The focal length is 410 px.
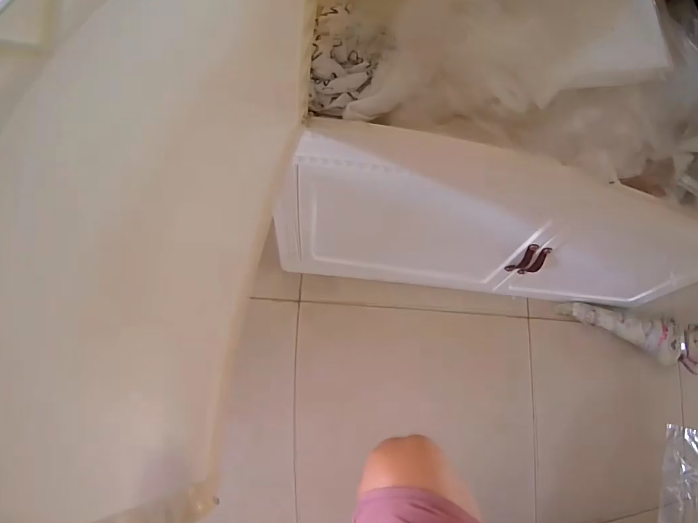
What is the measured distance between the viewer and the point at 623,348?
32.56 inches

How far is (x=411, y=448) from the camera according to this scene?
440 mm

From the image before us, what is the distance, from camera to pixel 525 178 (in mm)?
475

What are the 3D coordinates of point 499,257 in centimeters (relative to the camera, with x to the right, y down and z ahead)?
(25.6, -1.0, 67.6)

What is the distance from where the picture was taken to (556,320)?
82.5 cm

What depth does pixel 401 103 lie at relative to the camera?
431 mm

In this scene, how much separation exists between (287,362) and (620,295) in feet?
2.436

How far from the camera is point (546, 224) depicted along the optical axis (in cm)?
56.7

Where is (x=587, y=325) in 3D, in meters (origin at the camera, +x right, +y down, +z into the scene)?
(0.541, 0.138, 0.818)

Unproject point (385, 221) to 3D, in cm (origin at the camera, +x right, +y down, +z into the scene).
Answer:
(5.4, -6.0, 62.3)

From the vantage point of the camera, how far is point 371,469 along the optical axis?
0.436 meters

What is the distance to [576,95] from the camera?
361mm

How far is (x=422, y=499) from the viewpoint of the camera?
1.290 feet
